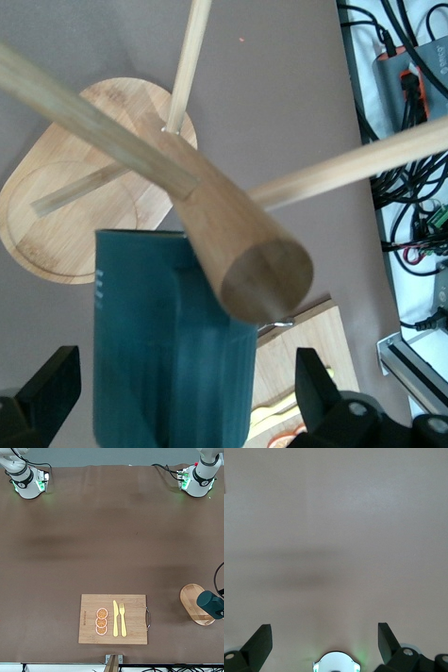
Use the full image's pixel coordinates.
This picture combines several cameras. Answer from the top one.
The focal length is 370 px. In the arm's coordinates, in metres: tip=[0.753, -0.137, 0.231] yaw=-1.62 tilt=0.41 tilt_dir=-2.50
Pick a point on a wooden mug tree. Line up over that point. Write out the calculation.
Wooden mug tree: pixel (217, 222)
Where the gripper would land: (187, 368)
Gap right in the picture: about 0.003 m
Gap up in the picture: about 0.086 m
Picture right, in the arm's axes = (cos(yaw), sin(yaw)) = (cos(-1.62), sin(-1.62)) = (-0.049, -0.999)
Picture up, in the arm's axes = (-sin(yaw), cos(yaw)) = (0.999, -0.049)
Move = gap right * picture right + gap up * picture up = 0.003 * (-0.049, -0.999) + 0.086 * (0.999, -0.049) = (0.086, -0.007) m
Goal = tip + move = (0.753, -0.137) + (0.086, -0.007) = (0.839, -0.144) m
Length of the move = sqrt(0.086^2 + (-0.007)^2) = 0.086 m
Lined up before the move (within 0.02 m)? 0.086 >= 0.02, so no
